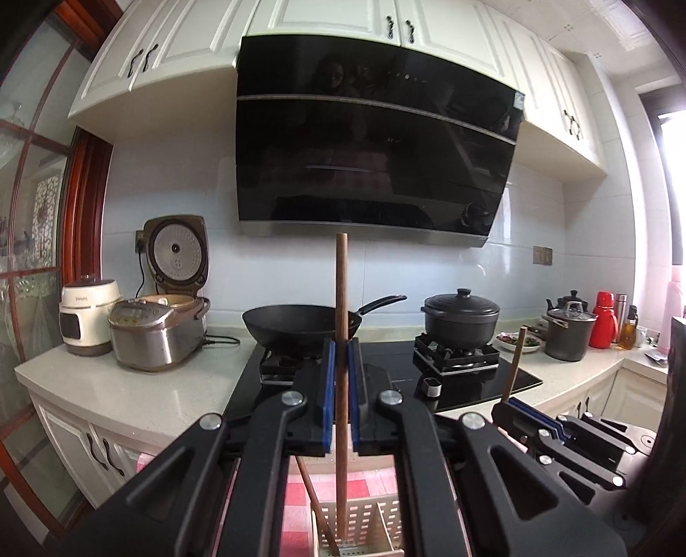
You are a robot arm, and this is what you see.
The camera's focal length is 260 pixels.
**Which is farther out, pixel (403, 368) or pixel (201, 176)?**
My answer is pixel (201, 176).

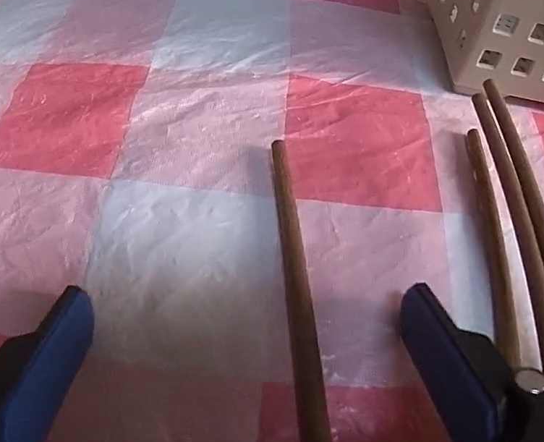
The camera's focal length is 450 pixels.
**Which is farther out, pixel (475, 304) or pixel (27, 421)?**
My answer is pixel (475, 304).

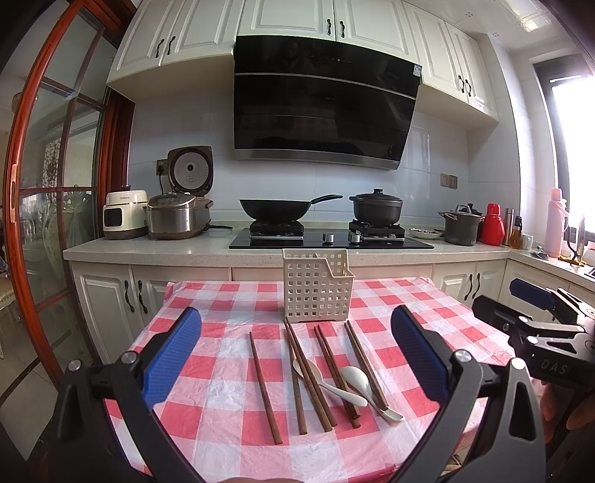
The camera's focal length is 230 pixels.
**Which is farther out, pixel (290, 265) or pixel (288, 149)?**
My answer is pixel (288, 149).

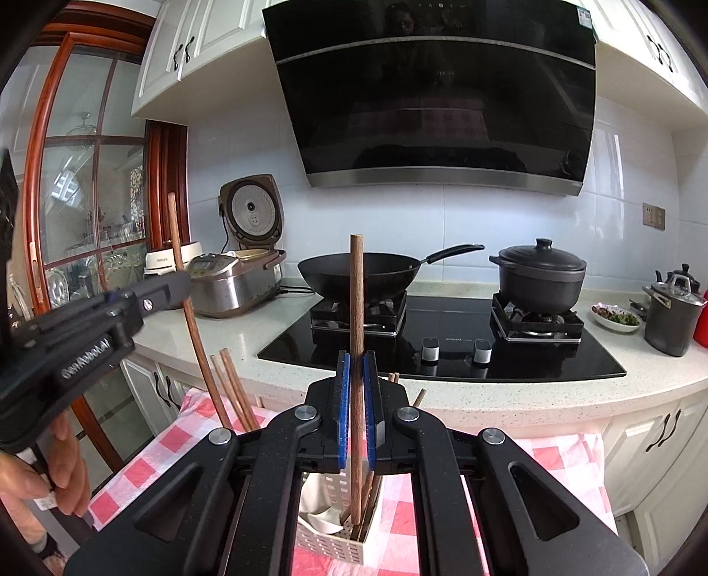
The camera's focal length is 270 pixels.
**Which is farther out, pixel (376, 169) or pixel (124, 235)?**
My answer is pixel (124, 235).

